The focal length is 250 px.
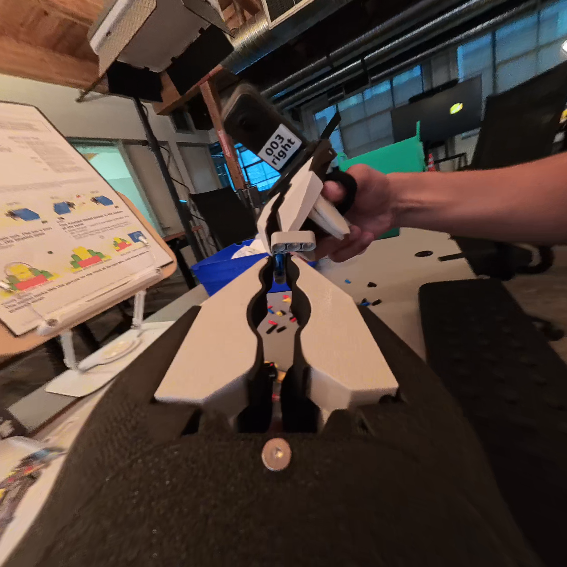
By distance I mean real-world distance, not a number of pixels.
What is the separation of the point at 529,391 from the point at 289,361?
23.3 cm

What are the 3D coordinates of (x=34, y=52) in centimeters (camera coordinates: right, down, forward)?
(-305.4, -284.3, 302.9)

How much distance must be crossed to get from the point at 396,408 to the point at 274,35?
13.485 feet

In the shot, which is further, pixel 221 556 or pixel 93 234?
pixel 93 234

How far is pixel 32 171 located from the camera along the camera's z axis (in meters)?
0.454

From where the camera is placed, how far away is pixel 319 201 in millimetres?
184

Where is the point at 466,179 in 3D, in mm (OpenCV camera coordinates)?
(202, -115, 272)

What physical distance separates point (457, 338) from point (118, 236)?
0.594m

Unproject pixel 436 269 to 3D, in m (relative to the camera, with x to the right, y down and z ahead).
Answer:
(0.279, -0.027, 0.450)

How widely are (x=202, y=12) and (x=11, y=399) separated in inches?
114.07

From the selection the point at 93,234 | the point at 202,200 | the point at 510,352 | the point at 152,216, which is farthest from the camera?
the point at 152,216

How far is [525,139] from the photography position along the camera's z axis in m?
0.838

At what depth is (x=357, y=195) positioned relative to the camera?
0.238 meters

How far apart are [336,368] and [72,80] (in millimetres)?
5162

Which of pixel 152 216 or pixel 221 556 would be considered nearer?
pixel 221 556

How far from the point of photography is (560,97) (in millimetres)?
725

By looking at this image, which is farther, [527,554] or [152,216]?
[152,216]

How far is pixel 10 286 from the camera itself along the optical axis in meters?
0.360

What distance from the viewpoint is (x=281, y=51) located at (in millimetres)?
4352

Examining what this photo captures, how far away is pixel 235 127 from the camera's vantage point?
0.238 m

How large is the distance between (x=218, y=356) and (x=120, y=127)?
5.348 meters

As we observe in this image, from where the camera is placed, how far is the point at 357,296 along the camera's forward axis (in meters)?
0.444

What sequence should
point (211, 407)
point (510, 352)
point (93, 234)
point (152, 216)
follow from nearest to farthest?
1. point (211, 407)
2. point (510, 352)
3. point (93, 234)
4. point (152, 216)
